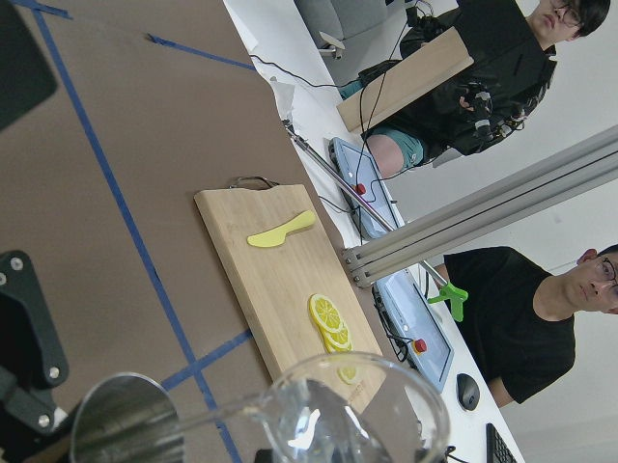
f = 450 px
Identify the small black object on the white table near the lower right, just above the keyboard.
It is a computer mouse.
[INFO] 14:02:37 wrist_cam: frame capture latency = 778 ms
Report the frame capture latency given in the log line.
The frame capture latency is 778 ms.
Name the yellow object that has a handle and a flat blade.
a yellow knife
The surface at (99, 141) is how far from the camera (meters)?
0.447 m
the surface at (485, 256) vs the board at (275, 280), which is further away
the surface at (485, 256)
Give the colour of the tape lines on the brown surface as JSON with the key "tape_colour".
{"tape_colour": "blue"}
